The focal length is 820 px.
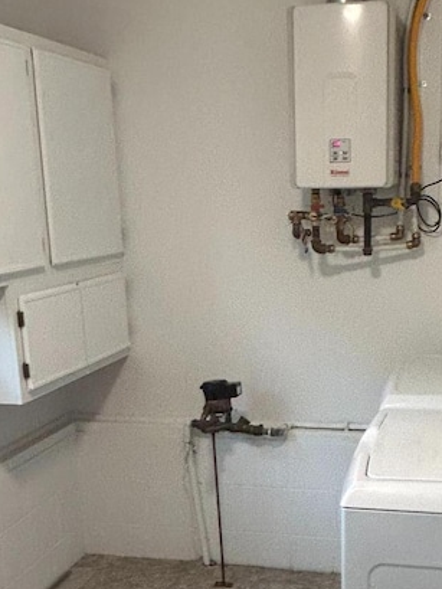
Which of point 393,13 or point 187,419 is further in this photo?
point 187,419

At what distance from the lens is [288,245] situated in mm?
3291

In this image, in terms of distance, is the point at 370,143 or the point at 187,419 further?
the point at 187,419

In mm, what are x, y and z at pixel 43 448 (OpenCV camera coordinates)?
(-704, 619, 3336)

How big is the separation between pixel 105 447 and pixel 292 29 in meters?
1.85

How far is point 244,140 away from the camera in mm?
3309

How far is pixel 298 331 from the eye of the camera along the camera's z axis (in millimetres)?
3319

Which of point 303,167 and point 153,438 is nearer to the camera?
point 303,167

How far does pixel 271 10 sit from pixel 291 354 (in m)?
1.30

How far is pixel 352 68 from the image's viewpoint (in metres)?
2.85

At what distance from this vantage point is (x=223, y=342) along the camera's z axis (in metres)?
3.43

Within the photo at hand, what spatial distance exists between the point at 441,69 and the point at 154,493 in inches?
80.9

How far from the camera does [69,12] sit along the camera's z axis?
3.46 metres

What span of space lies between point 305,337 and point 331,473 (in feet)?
1.86

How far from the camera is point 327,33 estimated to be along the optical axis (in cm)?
287

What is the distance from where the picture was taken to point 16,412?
128 inches

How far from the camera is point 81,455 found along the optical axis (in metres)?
3.61

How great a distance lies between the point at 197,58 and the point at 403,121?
0.84 meters

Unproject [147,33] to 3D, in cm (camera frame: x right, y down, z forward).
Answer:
(-27, -99, 338)

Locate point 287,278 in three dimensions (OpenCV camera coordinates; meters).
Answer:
(0.27, -0.06, 3.31)

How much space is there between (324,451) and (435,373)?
0.71 m
